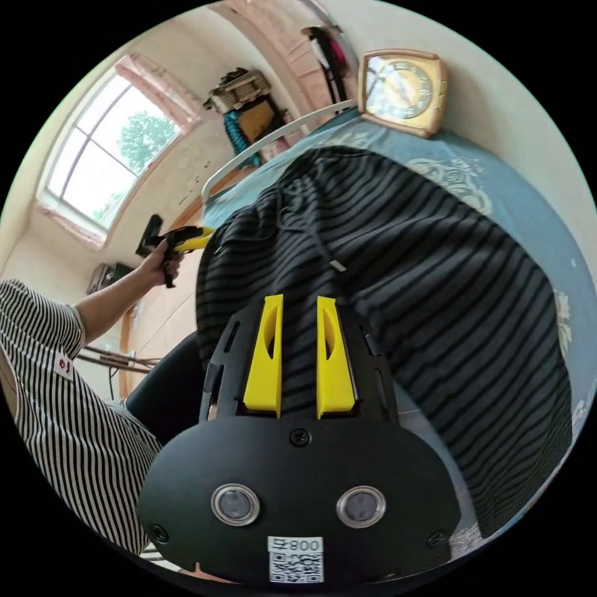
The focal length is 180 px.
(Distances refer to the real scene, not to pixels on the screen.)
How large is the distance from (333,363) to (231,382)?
45 millimetres

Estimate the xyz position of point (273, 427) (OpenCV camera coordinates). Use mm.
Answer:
(-7, 39, 47)

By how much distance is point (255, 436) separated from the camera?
0.044 m

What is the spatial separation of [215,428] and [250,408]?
1.7 centimetres

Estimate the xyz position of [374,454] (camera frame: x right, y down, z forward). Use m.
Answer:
(0.024, 0.046, 0.039)

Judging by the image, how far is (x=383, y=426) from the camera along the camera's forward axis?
0.046m

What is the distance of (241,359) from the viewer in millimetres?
76

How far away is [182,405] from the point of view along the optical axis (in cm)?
21.7

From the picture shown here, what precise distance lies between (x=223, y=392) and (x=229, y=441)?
0.023 meters

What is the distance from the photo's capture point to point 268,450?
1.61 inches

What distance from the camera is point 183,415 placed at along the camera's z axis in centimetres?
21.1

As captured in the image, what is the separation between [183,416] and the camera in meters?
0.211

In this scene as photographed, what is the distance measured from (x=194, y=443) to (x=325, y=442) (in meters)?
0.042

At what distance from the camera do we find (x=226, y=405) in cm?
5.8

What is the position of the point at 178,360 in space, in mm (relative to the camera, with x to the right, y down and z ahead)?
(-200, 94, 245)

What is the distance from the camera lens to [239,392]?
0.207ft
